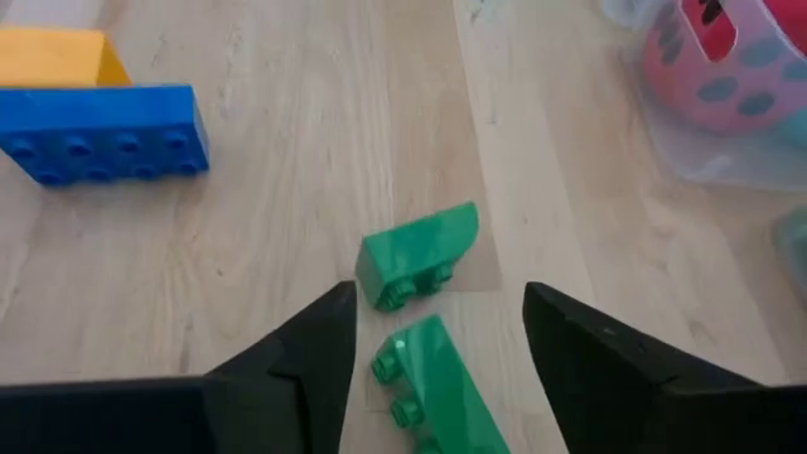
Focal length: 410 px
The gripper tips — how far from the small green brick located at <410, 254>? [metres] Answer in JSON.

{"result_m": 0.040}

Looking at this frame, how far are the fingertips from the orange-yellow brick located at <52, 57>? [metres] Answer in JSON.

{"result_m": 0.175}

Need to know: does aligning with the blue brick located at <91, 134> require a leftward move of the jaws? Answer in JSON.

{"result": true}

